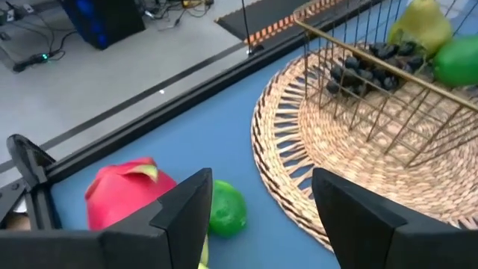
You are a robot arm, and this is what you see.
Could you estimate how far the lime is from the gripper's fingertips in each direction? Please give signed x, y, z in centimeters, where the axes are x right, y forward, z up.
(27.5, 20.7, 12.0)
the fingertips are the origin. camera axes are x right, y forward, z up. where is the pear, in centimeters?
(24.5, 22.7, 18.1)
